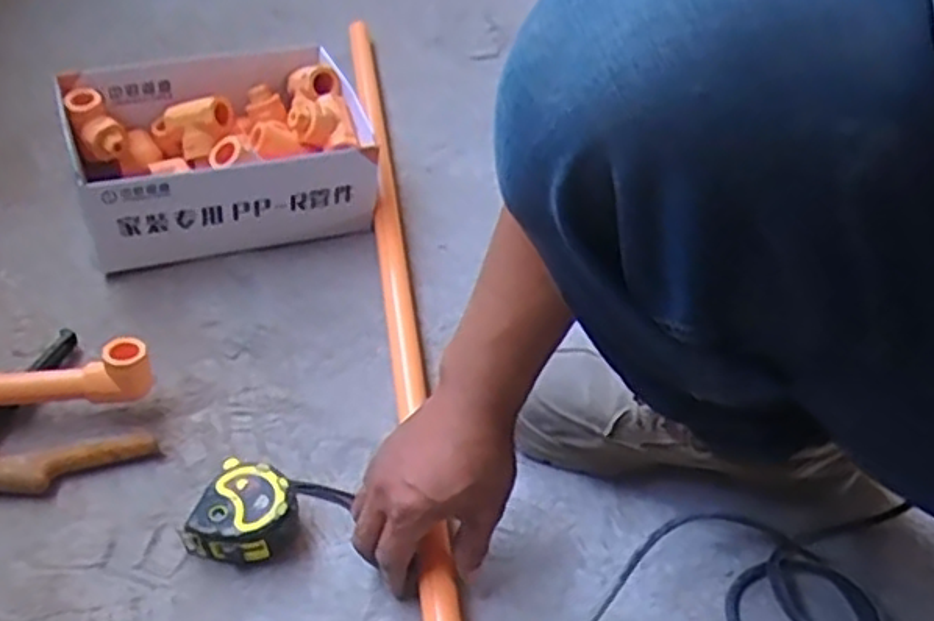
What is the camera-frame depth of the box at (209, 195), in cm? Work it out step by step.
Edges: (79, 207), (375, 158)
Physical size across the view ≈ 30.5 cm
Apparent size = sqrt((375 - 79)^2 + (207 - 158)^2) = 300 px
Focal length ≈ 880 px
Distance = focal length * physical size / apparent size = 880 * 30.5 / 300 = 89.5 cm
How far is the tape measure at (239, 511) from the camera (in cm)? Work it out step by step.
Edges: (186, 519), (298, 519)
Physical size across the view ≈ 8.3 cm
Apparent size = 298 - 186 = 112 px
Distance = focal length * physical size / apparent size = 880 * 8.3 / 112 = 65.2 cm
